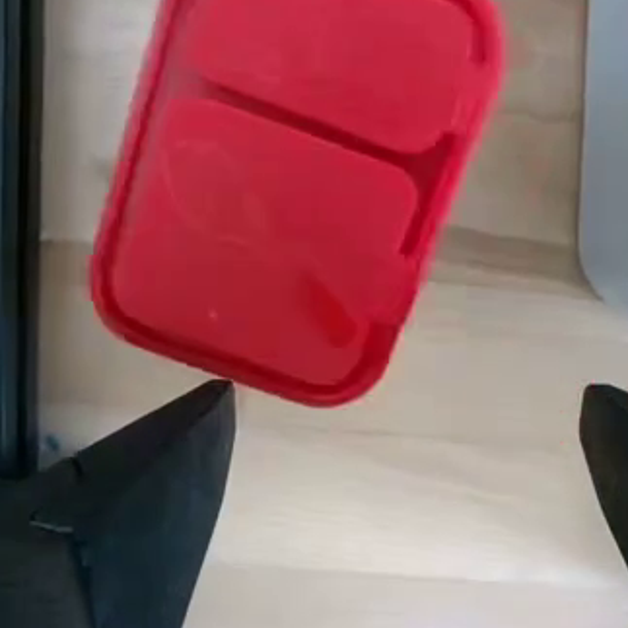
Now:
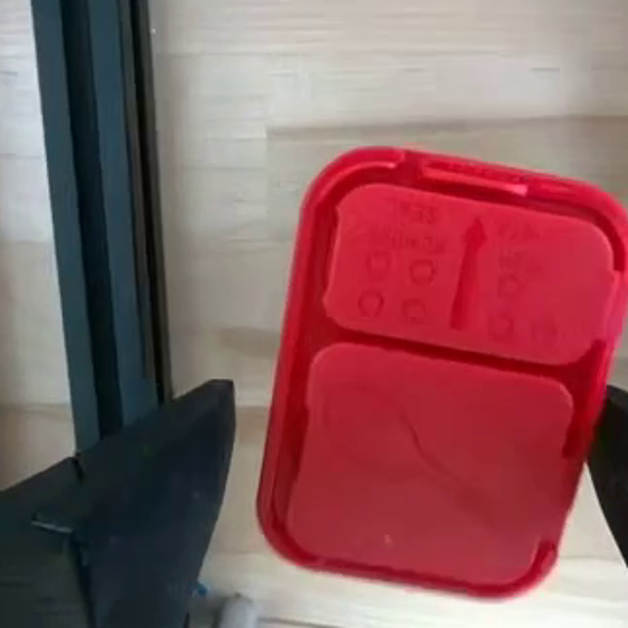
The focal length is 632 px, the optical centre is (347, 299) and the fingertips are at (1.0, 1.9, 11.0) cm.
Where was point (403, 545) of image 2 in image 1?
[229, 324]
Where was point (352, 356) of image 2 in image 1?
[204, 107]
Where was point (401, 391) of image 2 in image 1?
[245, 154]
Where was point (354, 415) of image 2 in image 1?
[198, 173]
